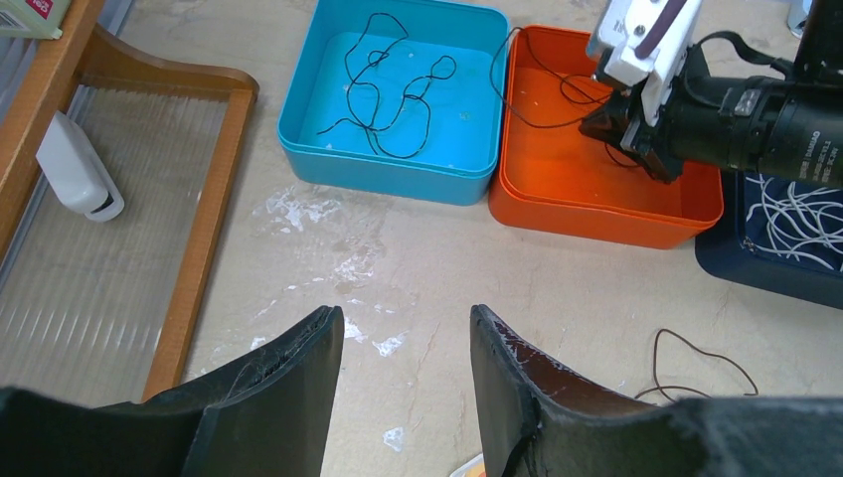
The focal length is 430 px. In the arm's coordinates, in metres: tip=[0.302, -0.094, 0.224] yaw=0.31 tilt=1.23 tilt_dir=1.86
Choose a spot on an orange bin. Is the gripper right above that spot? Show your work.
Orange bin: at (630, 219)
Spot straight below the gripper: (404, 374)
Offset right in the picture ≈ 0.181 m
Offset up in the picture ≈ 0.116 m
Picture right, in the arm's axes = (cos(yaw), sin(yaw)) = (cos(0.31), sin(0.31)) = (0.952, 0.305)
Picture up, in the arm's axes = (-sin(yaw), cos(yaw)) = (-0.305, 0.952)
Move = offset right × picture right + offset up × picture up = 0.181 × (0.952, 0.305) + 0.116 × (-0.305, 0.952) = (0.137, 0.166) m
Goal = tip + move = (0.302, -0.094) + (0.137, 0.166) = (0.439, 0.072) m
Distance to move = √(0.137² + 0.166²) = 0.215 m
Lined up (within 0.02 m)? 0.215 ≥ 0.02, so no
